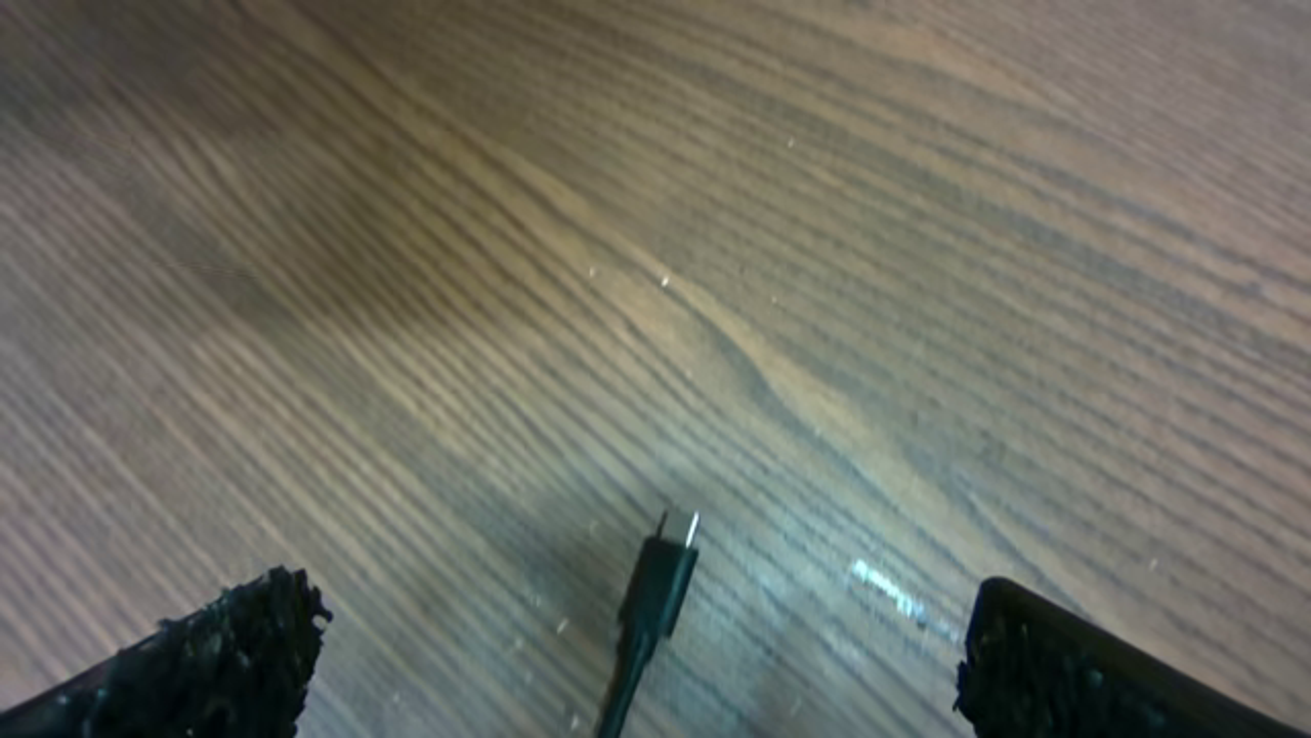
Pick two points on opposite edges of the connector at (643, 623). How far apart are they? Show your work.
Physical span ≈ 1.2 cm
Edges: (620, 615), (670, 633)
Span in pixels = √((670 - 620)² + (633 - 615)²) = 53 px
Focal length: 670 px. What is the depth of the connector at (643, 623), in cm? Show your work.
Depth = focal length · physical span / span in pixels = 670 · 1.2 / 53 = 15.2 cm
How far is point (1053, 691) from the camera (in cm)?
7.7
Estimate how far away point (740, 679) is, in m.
0.14
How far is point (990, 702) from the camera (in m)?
0.09
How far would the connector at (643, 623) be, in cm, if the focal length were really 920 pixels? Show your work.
Depth = focal length · physical span / span in pixels = 920 · 1.2 / 53 = 20.8 cm
